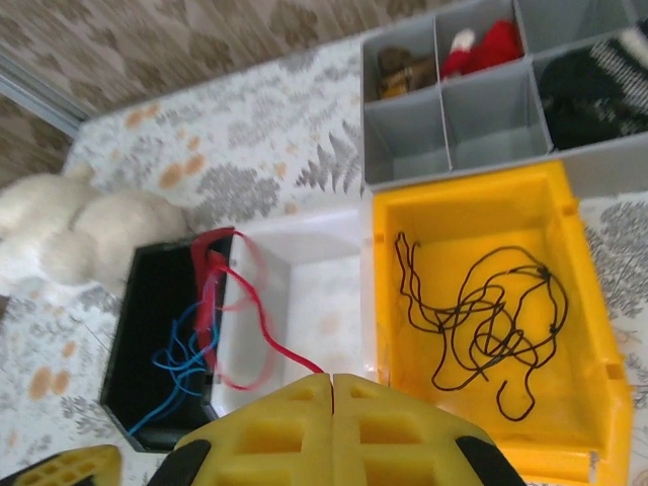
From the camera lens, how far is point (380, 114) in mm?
320

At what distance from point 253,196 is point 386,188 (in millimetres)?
208

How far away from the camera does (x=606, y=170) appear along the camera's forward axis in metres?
0.253

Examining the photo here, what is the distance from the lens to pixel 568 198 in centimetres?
22.6

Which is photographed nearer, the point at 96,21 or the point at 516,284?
the point at 516,284

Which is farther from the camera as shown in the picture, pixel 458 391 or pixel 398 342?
pixel 458 391

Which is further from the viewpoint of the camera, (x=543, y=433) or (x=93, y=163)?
(x=93, y=163)

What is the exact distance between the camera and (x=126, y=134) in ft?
2.048

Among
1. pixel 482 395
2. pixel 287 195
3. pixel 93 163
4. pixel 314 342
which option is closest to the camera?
pixel 482 395

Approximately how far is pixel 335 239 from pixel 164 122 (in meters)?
0.404

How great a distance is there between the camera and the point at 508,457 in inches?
8.70

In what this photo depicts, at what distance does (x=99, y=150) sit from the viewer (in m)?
0.642

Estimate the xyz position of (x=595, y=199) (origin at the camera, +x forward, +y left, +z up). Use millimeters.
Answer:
(291, -200, 32)

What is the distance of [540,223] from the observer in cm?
28.8

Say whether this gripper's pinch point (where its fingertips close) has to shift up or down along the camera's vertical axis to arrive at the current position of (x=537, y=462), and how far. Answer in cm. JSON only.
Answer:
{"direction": "down", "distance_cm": 8.6}

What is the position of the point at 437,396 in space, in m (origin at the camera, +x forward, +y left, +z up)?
(0.283, -0.080, -0.111)

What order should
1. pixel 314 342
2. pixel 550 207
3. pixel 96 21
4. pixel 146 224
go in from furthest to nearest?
pixel 96 21 > pixel 146 224 > pixel 314 342 > pixel 550 207

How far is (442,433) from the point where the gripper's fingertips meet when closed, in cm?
3.5

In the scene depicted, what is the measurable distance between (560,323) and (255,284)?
225 mm

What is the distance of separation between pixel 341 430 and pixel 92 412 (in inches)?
18.61

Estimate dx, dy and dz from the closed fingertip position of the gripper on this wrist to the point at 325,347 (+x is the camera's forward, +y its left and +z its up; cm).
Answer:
(24.5, 0.2, -5.4)

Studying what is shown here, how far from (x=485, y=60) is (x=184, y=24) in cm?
41.7

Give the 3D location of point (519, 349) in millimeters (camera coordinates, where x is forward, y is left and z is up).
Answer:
(273, -134, -74)

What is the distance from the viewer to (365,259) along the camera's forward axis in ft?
0.877

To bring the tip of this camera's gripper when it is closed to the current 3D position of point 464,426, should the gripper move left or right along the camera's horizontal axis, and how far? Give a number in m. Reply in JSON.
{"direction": "right", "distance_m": 0.022}

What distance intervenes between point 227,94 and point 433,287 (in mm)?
400

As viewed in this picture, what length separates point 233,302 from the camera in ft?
0.994
